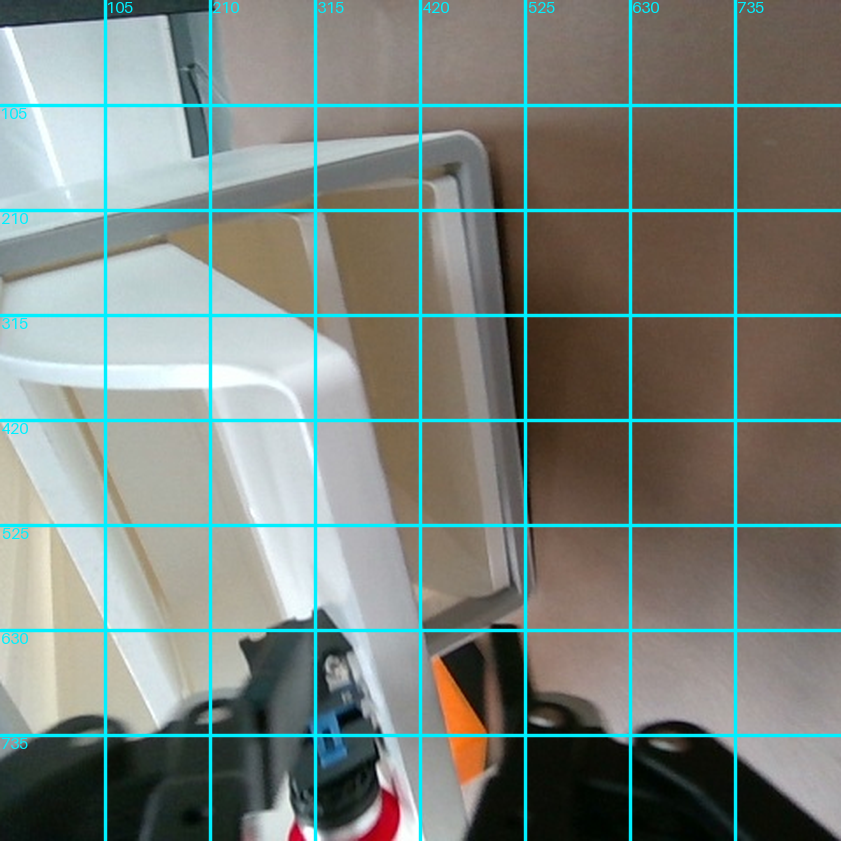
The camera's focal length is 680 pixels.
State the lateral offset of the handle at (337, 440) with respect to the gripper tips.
0.3 in left, approximately.
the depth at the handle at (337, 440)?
About 4.8 in from the camera.
